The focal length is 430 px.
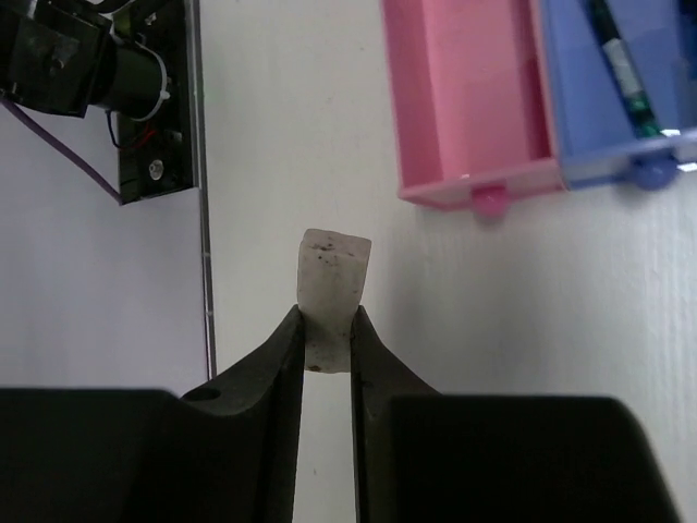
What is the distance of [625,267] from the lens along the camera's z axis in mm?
229

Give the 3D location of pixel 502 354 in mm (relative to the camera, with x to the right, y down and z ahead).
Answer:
(94, 53, 261)

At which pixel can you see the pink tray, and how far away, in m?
[459,87], 0.271 m

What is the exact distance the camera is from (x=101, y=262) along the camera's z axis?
468mm

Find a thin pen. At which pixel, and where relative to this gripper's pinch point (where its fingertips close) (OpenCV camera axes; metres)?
(612, 49), offset (0.145, -0.132, 0.073)

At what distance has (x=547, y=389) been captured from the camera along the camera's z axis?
249 mm

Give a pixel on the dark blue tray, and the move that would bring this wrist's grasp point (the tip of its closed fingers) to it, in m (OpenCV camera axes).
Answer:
[664, 87], offset (0.169, -0.110, 0.068)

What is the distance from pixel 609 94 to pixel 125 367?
47.8 cm

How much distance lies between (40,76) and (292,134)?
0.181 m

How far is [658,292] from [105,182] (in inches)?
19.63

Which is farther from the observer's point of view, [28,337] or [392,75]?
[28,337]

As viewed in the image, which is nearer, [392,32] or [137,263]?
[392,32]

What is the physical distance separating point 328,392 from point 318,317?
20.2 centimetres

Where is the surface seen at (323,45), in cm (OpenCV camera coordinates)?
(-1.9, -17.1, 32.5)

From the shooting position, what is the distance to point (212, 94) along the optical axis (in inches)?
15.16

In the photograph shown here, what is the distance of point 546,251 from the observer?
249 millimetres

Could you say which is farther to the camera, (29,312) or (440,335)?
(29,312)

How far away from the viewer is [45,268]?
1.747ft

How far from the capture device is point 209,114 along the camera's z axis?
0.387 meters

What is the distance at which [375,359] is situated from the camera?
9.7 centimetres
